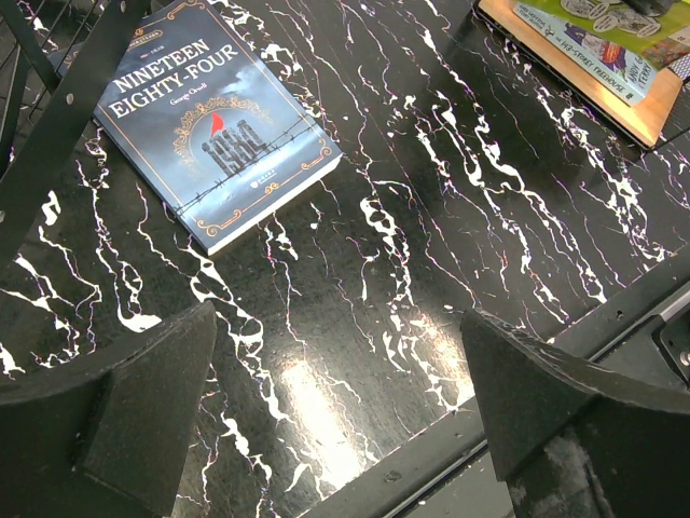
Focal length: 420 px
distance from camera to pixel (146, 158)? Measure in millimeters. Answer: 333 mm
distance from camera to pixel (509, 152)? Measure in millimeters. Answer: 470 mm
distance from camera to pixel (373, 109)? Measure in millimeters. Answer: 436 mm
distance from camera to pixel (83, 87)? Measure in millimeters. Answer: 307 mm
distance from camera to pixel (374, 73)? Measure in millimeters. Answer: 453 mm
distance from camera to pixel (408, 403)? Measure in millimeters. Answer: 346 mm
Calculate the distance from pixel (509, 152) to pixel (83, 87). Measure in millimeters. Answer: 411 mm
